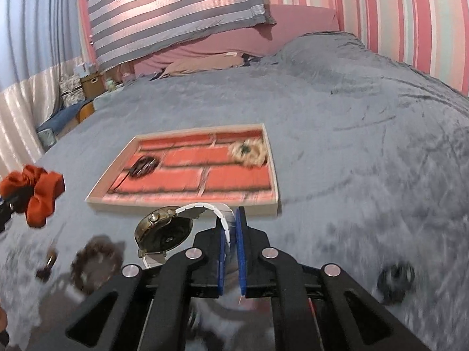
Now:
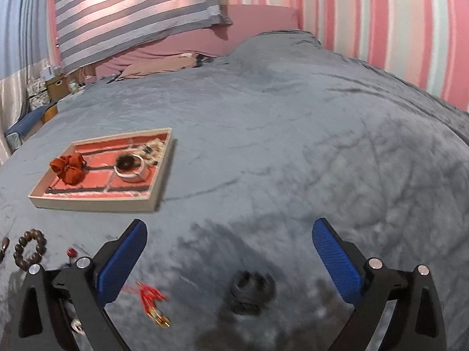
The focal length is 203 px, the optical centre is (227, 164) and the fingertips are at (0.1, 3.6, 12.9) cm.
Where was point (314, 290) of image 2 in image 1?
[434, 277]
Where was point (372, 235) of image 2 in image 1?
[463, 225]
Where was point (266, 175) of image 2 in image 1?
[374, 175]
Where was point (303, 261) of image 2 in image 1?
[423, 251]
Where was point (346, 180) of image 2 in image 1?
[439, 179]
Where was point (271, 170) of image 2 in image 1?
[377, 170]
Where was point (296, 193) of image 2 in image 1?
[405, 191]
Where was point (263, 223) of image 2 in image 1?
[387, 220]
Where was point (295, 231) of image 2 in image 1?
[412, 225]
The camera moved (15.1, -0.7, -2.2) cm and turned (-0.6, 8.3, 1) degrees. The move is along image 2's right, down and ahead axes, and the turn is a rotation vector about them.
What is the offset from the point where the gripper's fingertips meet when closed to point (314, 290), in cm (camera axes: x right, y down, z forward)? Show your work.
Same point in image 1: (434, 277)
Lens distortion: too large to triangulate
Depth by eye ≈ 18.3 cm
Right of the camera ≈ 9.9 cm
Down from the camera ≈ 14.5 cm
Offset = (right, down, depth) - fingertips = (9.9, 14.5, 18.3) - (0.1, 3.6, 12.9) = (9.8, 10.9, 5.4) cm
Is that point where the fingertips would close? no
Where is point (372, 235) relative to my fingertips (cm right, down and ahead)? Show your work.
Same point in image 1: (463, 225)
Lens distortion: too large to triangulate
Depth by eye ≈ 19.8 cm
Right of the camera ≈ 18.5 cm
Down from the camera ≈ 9.1 cm
Offset = (right, down, depth) - fingertips = (18.5, 9.1, 19.8) - (0.1, 3.6, 12.9) = (18.4, 5.5, 6.9) cm
Is that point where the fingertips would close? no
